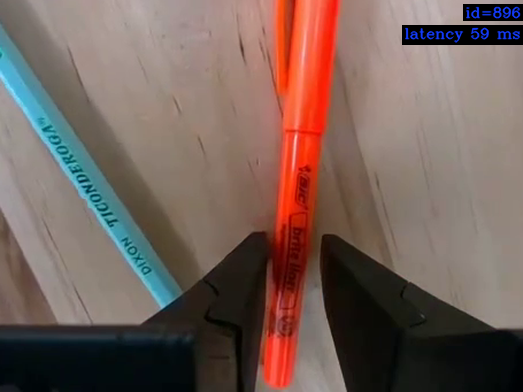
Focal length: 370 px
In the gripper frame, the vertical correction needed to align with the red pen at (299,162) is one inch up.
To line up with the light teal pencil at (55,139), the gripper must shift left.
